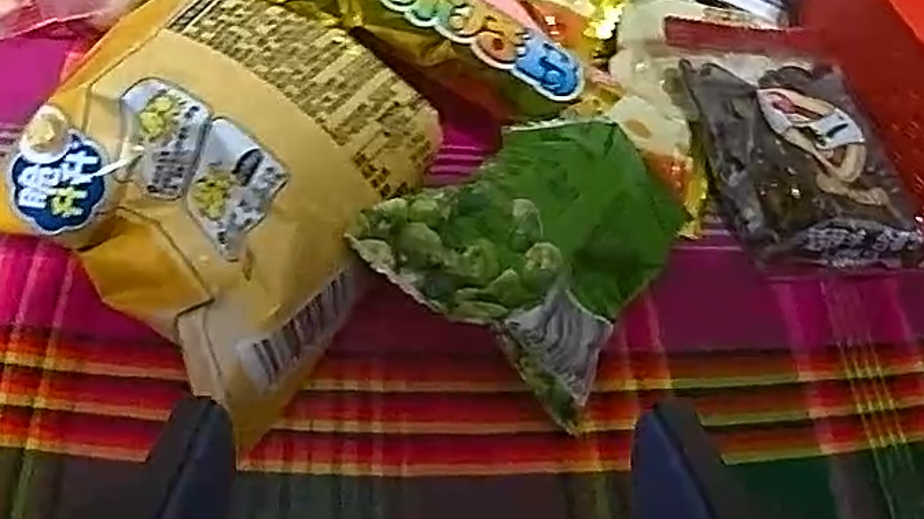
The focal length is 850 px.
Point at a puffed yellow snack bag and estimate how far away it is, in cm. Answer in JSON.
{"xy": [206, 162], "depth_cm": 16.6}
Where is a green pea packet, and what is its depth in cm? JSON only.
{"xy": [564, 224], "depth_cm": 17.6}
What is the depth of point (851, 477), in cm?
18.0
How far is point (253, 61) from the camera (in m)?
0.176
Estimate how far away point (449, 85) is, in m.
0.214
